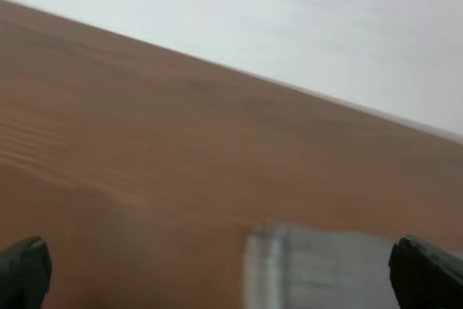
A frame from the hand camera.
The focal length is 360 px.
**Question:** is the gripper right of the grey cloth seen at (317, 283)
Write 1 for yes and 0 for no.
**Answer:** 0

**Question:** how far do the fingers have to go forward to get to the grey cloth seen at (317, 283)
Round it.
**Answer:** 0.15 m.

